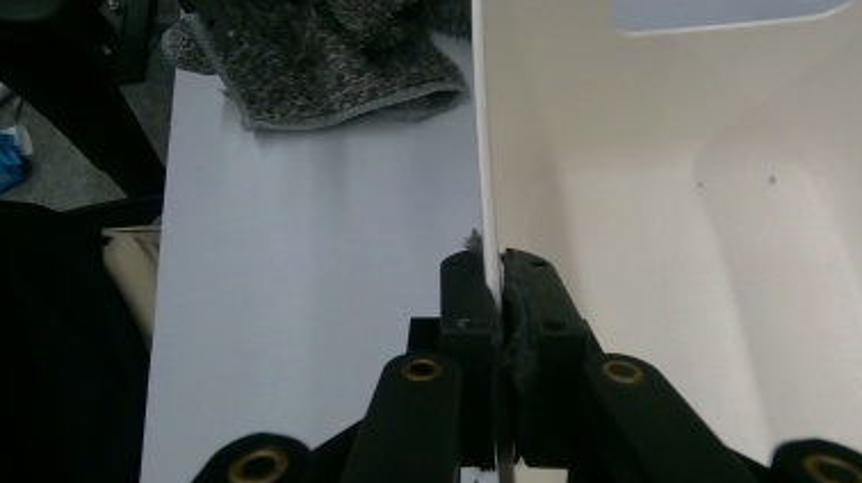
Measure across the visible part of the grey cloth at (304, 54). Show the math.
True span ≈ 14.1 cm
Edges: (165, 54), (441, 54)
Apparent span = 441 − 165 = 276 px
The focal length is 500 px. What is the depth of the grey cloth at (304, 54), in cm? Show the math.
Distance = focal length × true span ÷ apparent span = 500 × 14.1 ÷ 276 = 25.5 cm
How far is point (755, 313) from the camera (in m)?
0.224
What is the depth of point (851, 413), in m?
0.206
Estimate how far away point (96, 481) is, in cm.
29.6
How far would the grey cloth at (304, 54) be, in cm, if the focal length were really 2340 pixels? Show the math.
Distance = focal length × true span ÷ apparent span = 2340 × 14.1 ÷ 276 = 119.5 cm
